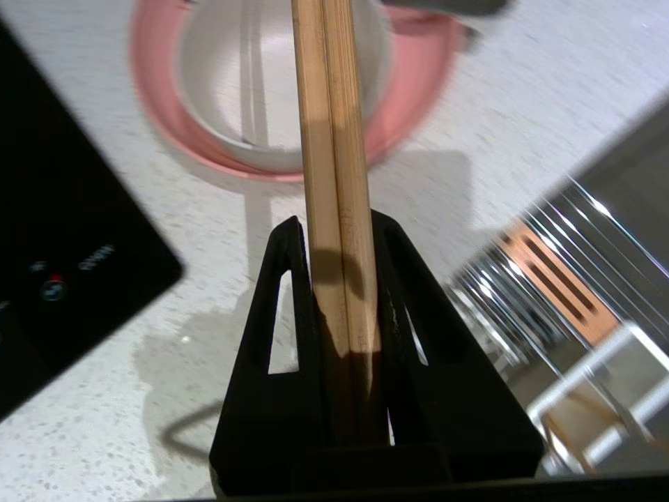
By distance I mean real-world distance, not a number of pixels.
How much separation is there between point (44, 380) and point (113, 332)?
4.7 cm

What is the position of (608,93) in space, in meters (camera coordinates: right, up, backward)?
(0.154, 0.089, -0.266)

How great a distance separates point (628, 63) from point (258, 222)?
0.760 ft

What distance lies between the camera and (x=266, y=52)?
0.940 feet

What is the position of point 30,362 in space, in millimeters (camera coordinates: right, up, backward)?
(-178, -65, -250)

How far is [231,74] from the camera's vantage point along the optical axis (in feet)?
0.921

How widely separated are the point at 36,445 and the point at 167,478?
79 millimetres

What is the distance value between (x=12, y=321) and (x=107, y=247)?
71 mm

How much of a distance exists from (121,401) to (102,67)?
0.744 ft

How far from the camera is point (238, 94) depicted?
280 millimetres

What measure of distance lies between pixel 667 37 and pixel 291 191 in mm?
233

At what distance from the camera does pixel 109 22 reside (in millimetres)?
318

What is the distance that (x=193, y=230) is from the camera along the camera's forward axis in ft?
0.890

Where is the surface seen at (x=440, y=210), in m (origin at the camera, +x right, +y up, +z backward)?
(0.058, 0.023, -0.257)

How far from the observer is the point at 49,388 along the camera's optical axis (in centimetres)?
25.0

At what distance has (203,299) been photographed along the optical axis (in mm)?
259

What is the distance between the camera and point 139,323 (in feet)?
0.843

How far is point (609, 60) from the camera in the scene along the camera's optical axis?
270 mm
